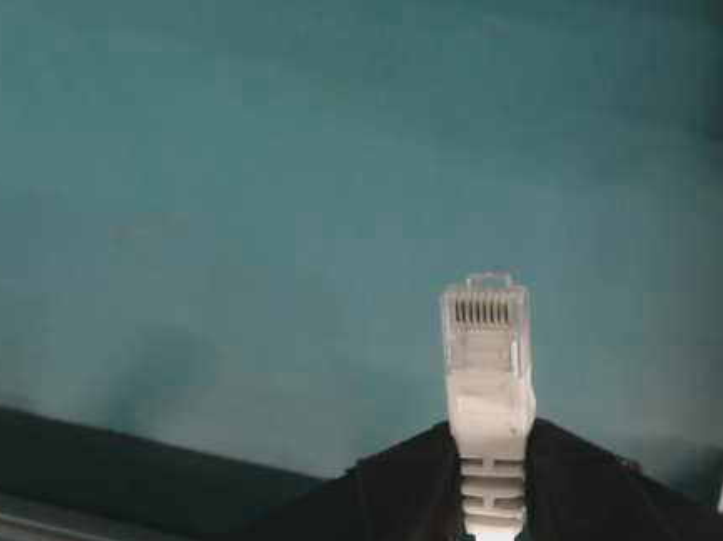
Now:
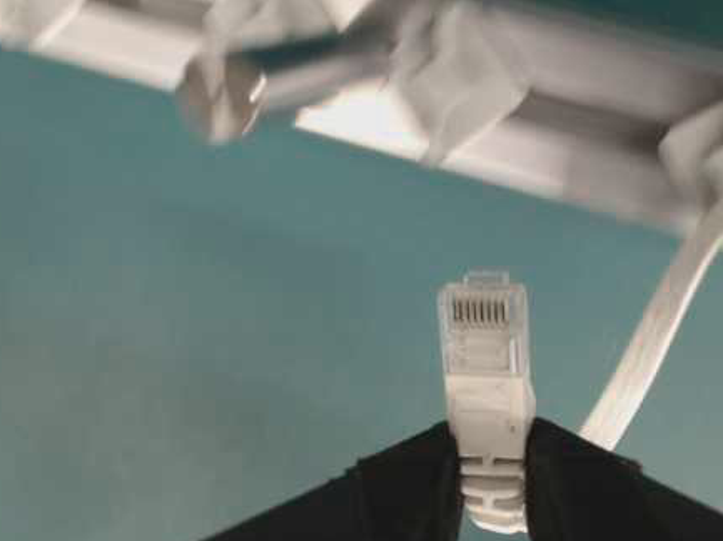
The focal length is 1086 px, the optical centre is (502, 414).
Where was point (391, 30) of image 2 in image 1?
out of view
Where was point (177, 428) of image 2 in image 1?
out of view
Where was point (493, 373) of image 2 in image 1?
moved
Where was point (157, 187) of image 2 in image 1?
out of view
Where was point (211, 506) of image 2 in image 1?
out of view
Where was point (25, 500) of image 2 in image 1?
out of view
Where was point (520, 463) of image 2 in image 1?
moved
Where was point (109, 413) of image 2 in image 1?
out of view
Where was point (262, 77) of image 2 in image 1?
out of view
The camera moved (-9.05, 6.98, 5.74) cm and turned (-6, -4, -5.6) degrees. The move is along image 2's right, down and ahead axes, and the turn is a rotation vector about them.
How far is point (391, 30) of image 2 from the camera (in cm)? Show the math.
Same point in image 1: out of view, so can't triangulate
Depth by eye ≈ 18.8 cm
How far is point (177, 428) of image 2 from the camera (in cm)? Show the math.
Same point in image 1: out of view, so can't triangulate
Depth by eye ≈ 27.1 cm
